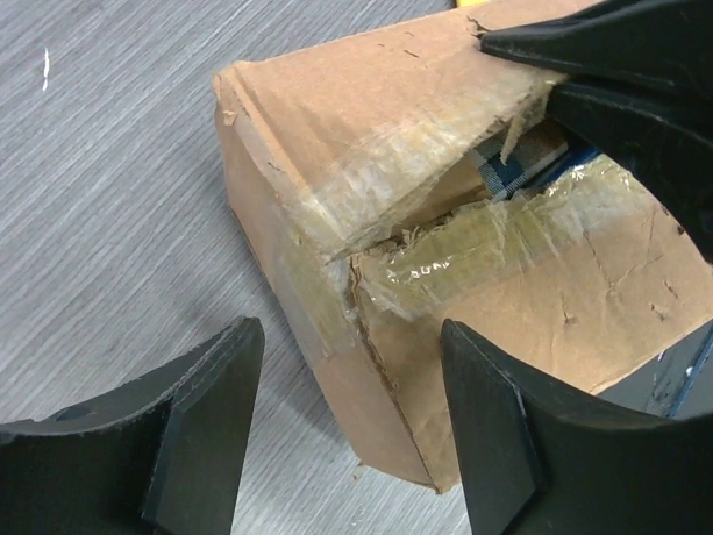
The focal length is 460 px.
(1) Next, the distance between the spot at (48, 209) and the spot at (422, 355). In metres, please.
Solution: 0.21 meters
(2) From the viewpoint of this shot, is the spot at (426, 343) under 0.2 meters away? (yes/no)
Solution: yes
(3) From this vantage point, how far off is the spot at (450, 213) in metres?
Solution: 0.16 meters
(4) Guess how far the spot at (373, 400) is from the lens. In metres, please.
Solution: 0.16 meters
